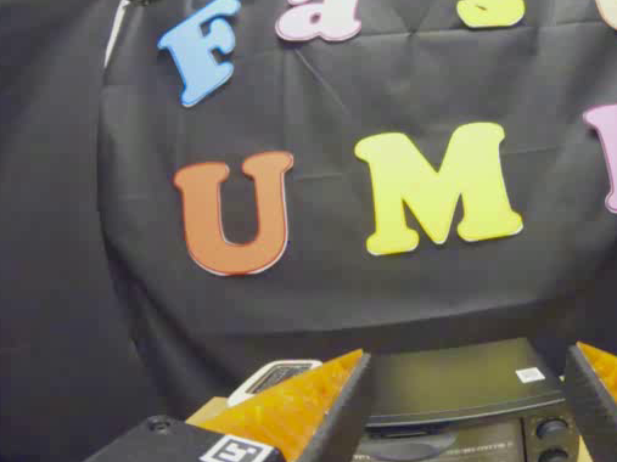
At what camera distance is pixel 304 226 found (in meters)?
0.891

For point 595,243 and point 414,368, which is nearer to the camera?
point 414,368

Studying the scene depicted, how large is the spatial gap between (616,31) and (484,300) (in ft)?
3.242

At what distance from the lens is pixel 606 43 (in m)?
0.770

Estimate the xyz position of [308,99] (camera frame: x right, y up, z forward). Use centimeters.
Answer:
(-1.8, 36.8, 95.1)

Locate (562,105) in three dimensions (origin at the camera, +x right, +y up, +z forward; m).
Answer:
(0.608, 0.368, 0.794)

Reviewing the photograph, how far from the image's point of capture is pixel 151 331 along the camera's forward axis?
95.9cm

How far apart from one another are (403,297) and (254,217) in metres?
0.390

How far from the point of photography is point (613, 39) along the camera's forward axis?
763 millimetres

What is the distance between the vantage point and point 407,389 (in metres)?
0.437

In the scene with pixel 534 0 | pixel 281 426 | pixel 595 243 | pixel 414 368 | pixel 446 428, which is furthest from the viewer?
pixel 534 0

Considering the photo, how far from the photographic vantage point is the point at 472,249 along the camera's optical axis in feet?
2.593

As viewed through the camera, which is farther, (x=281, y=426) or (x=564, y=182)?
(x=564, y=182)

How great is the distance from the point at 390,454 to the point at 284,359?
0.549 metres

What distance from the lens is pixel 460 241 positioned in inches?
31.58

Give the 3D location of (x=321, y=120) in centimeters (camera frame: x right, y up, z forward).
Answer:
(2.0, 29.8, 93.4)

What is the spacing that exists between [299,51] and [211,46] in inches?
11.57

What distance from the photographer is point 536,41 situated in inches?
33.29

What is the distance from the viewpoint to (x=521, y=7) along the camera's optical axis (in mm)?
862

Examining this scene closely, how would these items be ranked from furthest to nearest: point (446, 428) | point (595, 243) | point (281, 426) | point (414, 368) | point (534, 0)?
point (534, 0), point (595, 243), point (414, 368), point (446, 428), point (281, 426)

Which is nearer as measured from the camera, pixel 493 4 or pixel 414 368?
pixel 414 368

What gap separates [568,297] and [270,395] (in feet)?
2.720

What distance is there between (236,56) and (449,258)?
840 millimetres
